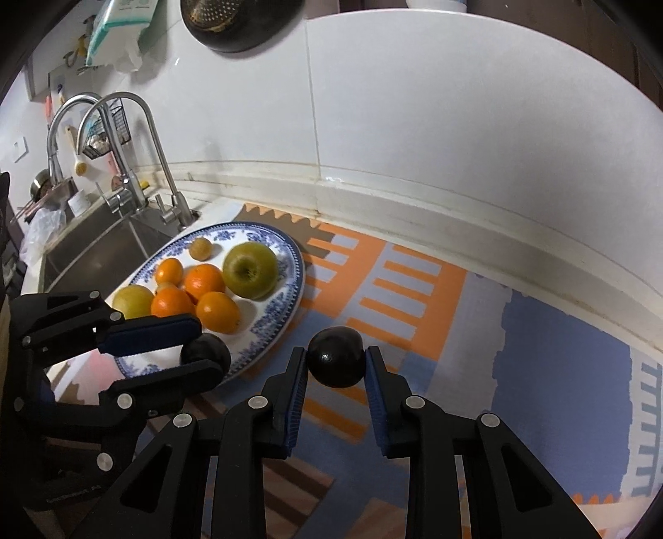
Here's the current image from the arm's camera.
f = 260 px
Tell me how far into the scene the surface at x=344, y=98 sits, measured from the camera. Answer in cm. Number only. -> 20.9
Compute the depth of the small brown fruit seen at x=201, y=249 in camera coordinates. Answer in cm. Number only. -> 25.5
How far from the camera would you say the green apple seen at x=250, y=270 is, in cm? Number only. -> 19.8
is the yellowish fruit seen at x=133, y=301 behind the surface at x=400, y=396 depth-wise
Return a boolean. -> true
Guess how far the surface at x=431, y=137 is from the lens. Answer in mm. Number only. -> 198
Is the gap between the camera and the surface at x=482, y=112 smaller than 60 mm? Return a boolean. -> false
